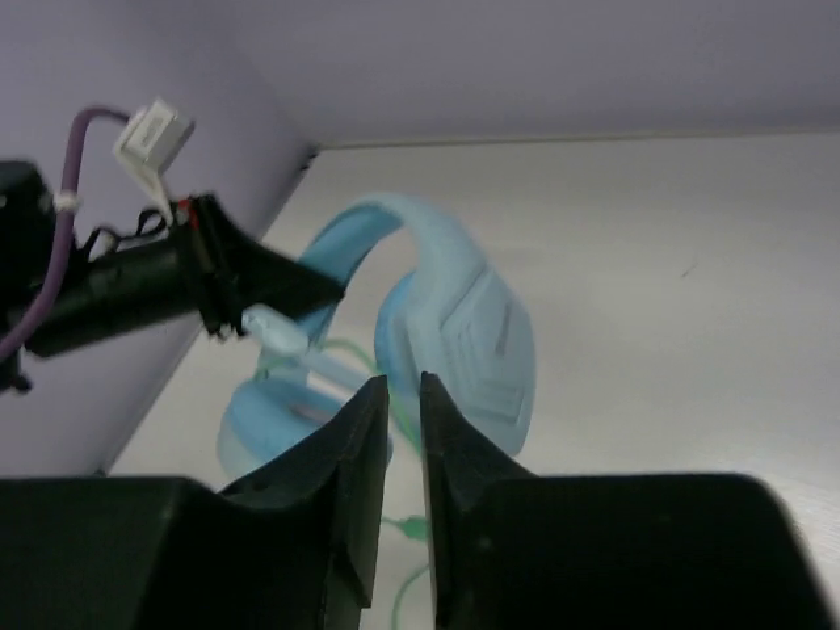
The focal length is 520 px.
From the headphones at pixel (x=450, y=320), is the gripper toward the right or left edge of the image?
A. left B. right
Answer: A
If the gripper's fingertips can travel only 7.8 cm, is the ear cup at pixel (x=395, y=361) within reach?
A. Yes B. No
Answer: B
